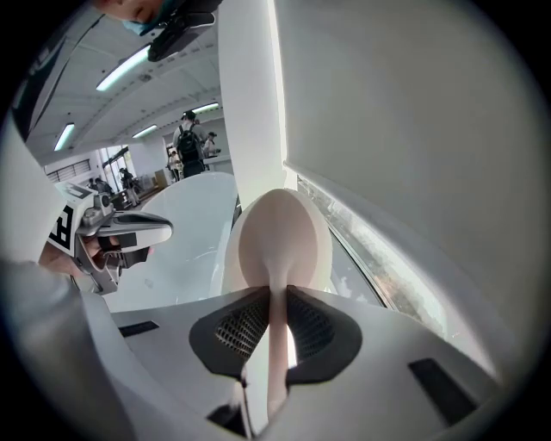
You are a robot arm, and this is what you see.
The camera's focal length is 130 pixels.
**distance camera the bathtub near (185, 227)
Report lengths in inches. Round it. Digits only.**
35

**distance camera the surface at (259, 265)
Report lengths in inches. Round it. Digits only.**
4

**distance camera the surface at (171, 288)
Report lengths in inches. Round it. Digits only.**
28

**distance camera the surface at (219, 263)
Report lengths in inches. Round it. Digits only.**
12

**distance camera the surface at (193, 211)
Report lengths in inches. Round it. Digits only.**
35

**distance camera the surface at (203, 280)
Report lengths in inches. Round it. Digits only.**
31

